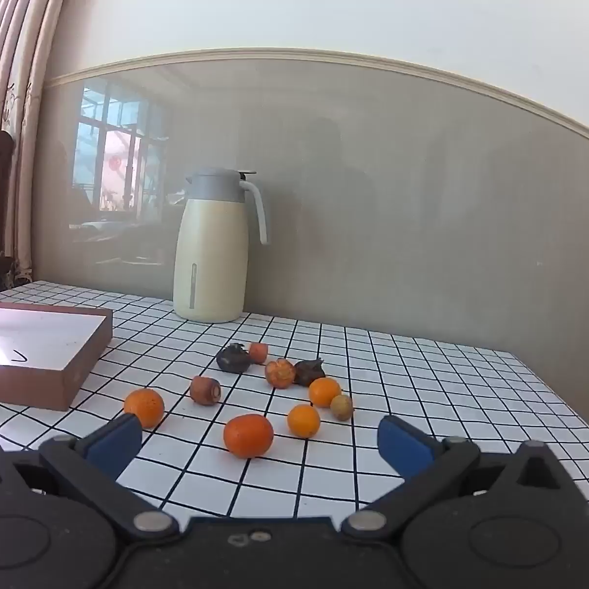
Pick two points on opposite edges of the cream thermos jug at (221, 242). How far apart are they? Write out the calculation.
Real size ≈ 27.0 cm
Edges: (211, 322), (231, 170)
Size in the image = √((231 - 211)² + (322 - 170)²) = 153 px
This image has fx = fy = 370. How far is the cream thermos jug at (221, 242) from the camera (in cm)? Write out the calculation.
Distance = focal length × real size / size in the image = 370 × 27.0 / 153 = 65.3 cm
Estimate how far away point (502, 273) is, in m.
0.638
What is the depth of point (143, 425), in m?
0.324
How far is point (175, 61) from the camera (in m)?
0.636
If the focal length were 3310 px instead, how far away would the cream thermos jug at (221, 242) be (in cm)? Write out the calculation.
Distance = focal length × real size / size in the image = 3310 × 27.0 / 153 = 584.1 cm
